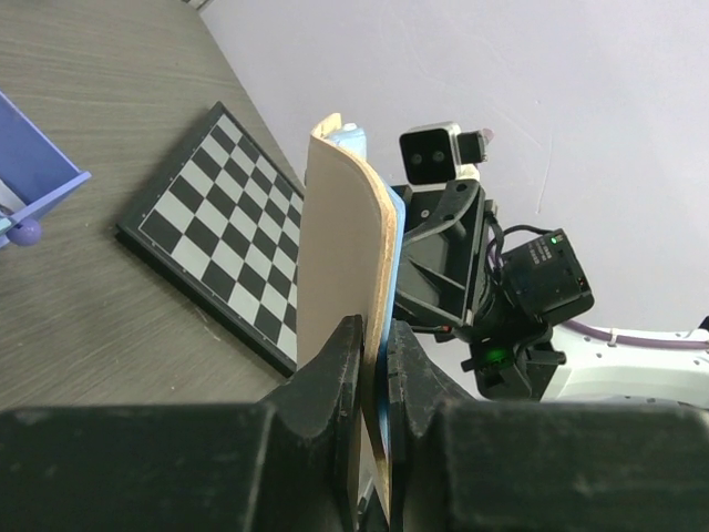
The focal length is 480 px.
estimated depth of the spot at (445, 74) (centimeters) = 73.1
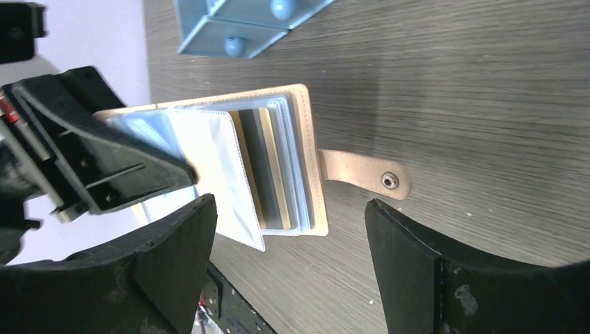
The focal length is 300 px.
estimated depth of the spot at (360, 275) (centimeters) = 24.5
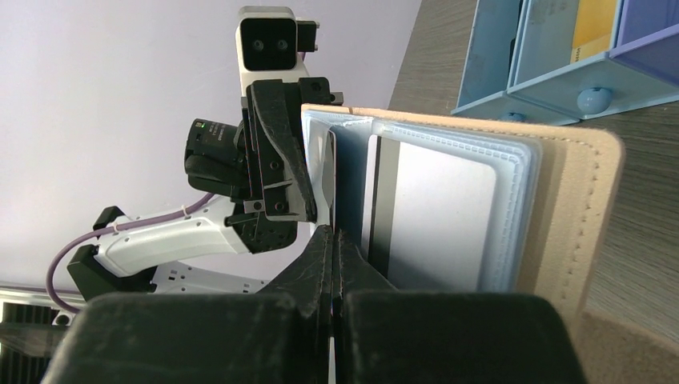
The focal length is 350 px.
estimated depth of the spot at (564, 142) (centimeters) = 7.2
